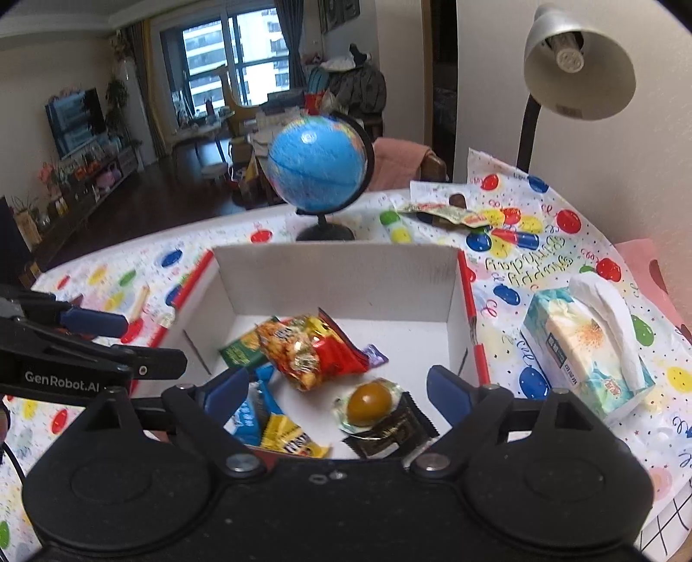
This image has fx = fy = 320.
Quick one: the spot at x=443, y=425 or the spot at x=155, y=359, which is farther out from the camera?
Answer: As for the spot at x=155, y=359 and the spot at x=443, y=425, the farther away is the spot at x=443, y=425.
Can you tell how far the spot at x=75, y=226 is from the camera? No need to be exact.
Answer: In this image, the depth of the spot at x=75, y=226 is roughly 228 centimetres.
Estimate the true distance between the spot at x=530, y=307 and the spot at x=75, y=226. No need to be exact.
Answer: Straight-line distance, the spot at x=530, y=307 to the spot at x=75, y=226: 345 centimetres.
